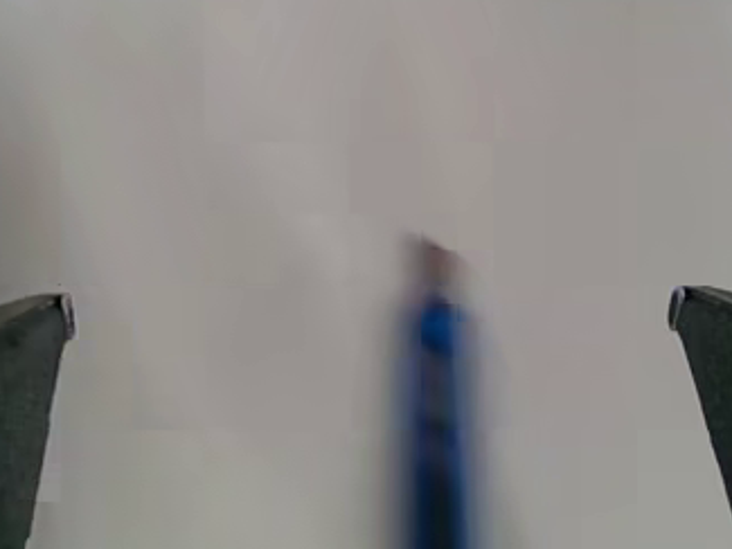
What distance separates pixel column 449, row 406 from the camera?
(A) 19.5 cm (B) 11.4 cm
A
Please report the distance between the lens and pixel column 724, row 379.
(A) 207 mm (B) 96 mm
B
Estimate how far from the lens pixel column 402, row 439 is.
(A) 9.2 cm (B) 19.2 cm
B
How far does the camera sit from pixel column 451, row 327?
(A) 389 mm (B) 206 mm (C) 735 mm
B
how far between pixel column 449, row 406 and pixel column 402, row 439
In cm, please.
1.3 cm
